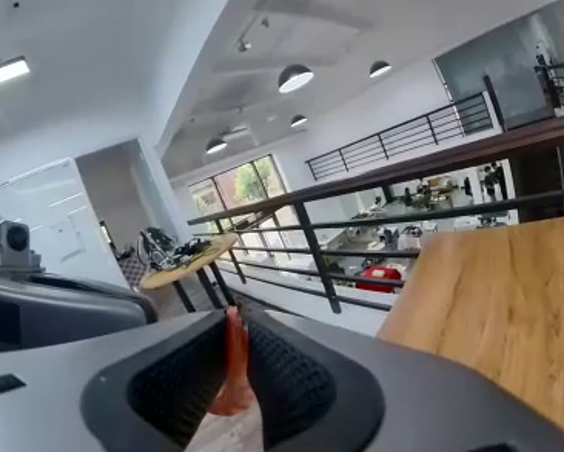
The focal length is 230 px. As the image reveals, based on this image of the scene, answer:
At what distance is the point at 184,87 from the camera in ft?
5.129

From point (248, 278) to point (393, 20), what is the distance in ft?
18.063

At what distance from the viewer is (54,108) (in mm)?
1731

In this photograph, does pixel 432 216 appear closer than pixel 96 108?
Yes

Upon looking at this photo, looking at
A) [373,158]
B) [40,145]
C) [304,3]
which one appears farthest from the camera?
[373,158]

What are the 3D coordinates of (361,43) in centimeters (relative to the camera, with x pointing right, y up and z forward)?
(192.1, 392.6, 423.8)

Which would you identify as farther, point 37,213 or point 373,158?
point 373,158

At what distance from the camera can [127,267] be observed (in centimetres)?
338.6

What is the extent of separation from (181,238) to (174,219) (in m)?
0.247

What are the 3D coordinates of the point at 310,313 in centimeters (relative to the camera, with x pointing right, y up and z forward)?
(21.3, -63.1, 166.3)

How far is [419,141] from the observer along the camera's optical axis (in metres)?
4.895

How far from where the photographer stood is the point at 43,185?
69.48 inches

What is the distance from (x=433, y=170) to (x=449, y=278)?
1.420 ft

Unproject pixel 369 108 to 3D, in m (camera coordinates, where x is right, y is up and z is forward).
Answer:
(2.237, 2.821, 5.282)

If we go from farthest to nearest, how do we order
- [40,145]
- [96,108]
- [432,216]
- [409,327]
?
[96,108]
[40,145]
[432,216]
[409,327]

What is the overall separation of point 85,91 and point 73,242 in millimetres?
1881

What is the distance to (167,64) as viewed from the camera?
1.598 metres

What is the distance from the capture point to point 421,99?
173.87 inches

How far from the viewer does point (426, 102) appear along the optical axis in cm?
439.0

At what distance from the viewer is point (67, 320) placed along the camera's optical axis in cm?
7.2

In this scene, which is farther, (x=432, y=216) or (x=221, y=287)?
(x=221, y=287)

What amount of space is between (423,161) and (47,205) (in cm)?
327.0

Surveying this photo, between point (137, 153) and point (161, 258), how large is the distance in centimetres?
172.5
